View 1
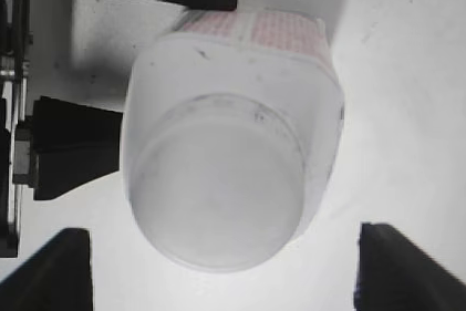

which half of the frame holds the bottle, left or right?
right
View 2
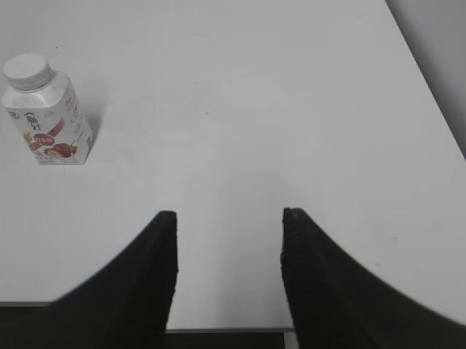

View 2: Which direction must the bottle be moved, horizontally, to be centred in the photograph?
right
